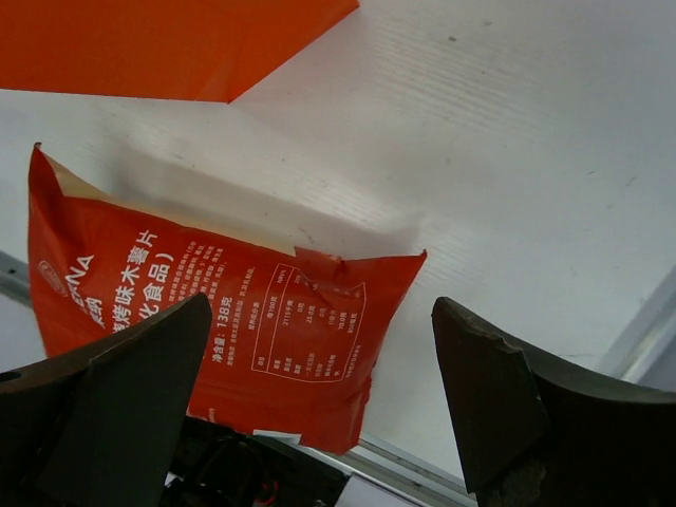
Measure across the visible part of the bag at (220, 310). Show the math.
Actual span ≈ 23.1 cm
Edge pixels: (29, 257), (378, 355)
Span in pixels = √((378 - 29)² + (355 - 257)²) = 362 px
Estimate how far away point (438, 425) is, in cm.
33.8
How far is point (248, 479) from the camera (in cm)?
35.2
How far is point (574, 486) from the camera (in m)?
0.07
